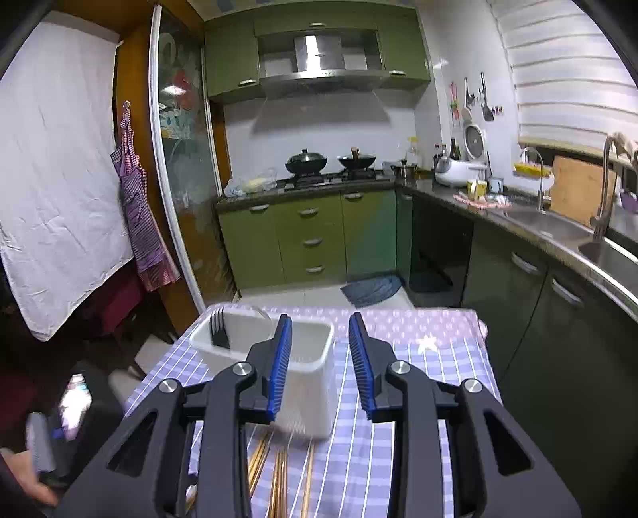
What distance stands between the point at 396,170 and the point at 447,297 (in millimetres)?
1113

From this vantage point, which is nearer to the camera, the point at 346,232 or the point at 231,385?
the point at 231,385

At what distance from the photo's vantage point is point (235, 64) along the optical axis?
4.292 feet

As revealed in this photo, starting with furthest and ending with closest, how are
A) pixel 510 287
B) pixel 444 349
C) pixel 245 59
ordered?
pixel 245 59 → pixel 510 287 → pixel 444 349

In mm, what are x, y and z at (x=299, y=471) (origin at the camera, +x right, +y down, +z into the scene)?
(-20, 245, 212)

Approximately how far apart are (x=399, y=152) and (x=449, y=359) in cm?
212.3

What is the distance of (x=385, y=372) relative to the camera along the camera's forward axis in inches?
3.15

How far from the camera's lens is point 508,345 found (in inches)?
25.12

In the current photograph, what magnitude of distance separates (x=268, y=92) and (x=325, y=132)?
61.5cm

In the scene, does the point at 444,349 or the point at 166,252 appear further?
the point at 166,252

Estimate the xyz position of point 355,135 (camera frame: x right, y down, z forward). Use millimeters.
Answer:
(348, -1129, 1941)

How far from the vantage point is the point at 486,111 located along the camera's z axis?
1058mm

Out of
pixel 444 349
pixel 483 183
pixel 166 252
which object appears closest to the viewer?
pixel 444 349

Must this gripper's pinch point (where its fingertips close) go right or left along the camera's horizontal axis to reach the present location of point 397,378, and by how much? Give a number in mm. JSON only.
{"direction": "right", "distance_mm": 27}

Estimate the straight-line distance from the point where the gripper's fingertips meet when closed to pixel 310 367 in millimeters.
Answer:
72

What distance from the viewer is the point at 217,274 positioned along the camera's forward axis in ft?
5.241

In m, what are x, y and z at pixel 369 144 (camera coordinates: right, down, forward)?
(0.477, -1.058, 1.980)

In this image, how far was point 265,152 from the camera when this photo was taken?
195.8cm

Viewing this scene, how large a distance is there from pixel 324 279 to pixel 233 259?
0.719m

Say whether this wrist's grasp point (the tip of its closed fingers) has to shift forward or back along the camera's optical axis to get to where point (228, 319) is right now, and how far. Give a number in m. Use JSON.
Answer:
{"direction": "forward", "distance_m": 0.135}

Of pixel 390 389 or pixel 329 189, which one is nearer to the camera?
pixel 390 389

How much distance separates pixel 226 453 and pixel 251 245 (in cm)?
178.3

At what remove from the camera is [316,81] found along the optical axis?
56.88 inches

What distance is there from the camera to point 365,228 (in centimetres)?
174.2

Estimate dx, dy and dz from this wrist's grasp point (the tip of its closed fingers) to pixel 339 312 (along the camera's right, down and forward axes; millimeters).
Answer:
(47, 65, 368)

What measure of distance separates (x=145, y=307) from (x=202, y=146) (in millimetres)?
1210

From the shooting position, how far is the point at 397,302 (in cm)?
168.9
